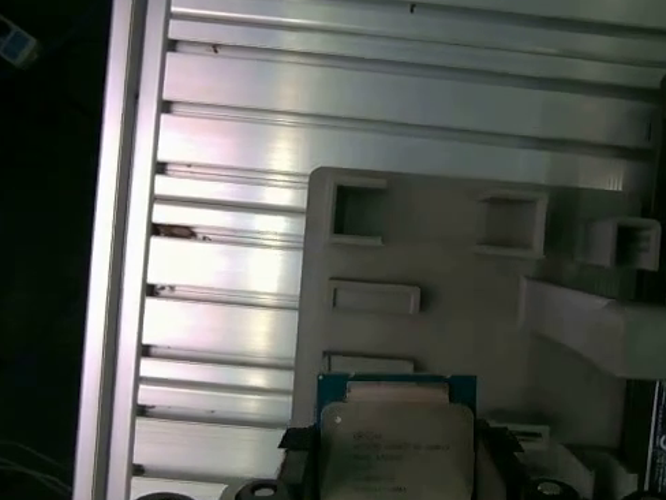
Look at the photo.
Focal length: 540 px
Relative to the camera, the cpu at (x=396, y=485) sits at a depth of 14.3 cm.
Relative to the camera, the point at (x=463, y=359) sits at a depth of 34.6 cm.
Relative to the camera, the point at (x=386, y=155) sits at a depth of 34.8 cm.
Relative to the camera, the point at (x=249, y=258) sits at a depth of 35.4 cm.
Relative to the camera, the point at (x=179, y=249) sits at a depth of 35.6 cm.
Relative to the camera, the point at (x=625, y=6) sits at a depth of 33.8 cm.
